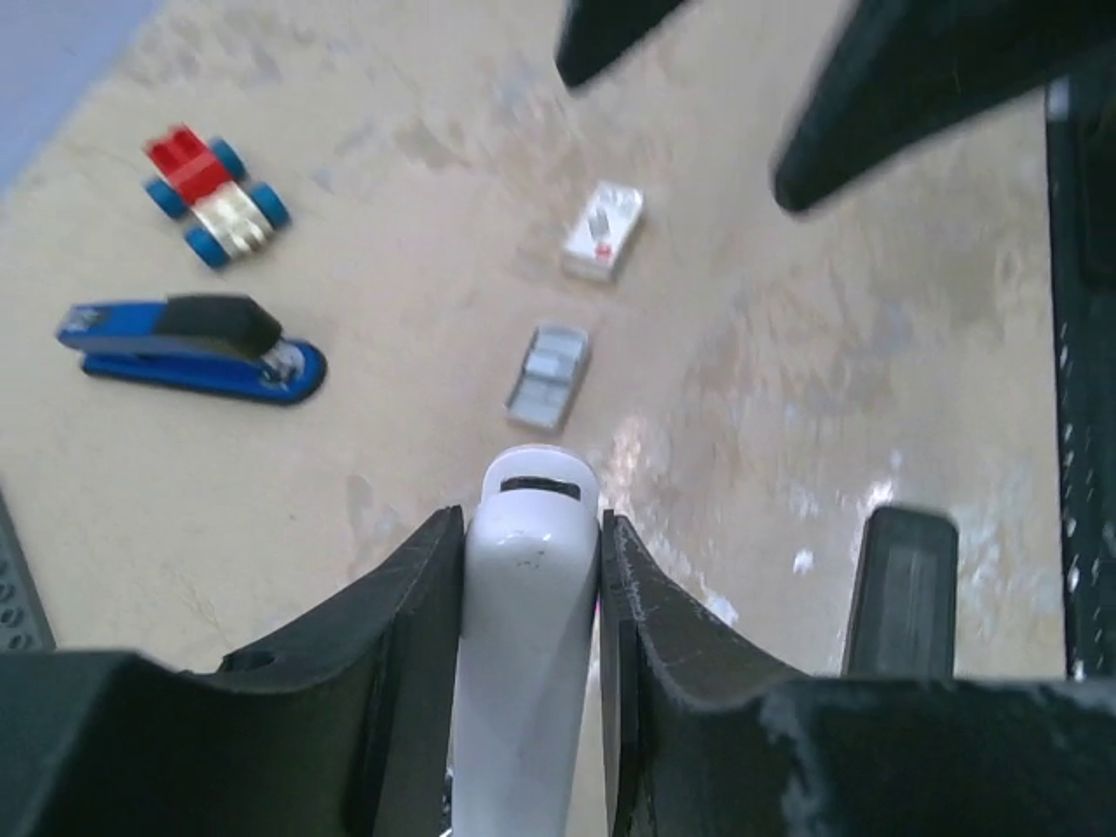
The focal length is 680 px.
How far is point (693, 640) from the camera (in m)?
0.083
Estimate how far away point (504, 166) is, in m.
0.447
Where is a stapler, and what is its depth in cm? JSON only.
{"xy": [215, 344], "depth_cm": 34.1}
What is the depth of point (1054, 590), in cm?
29.0
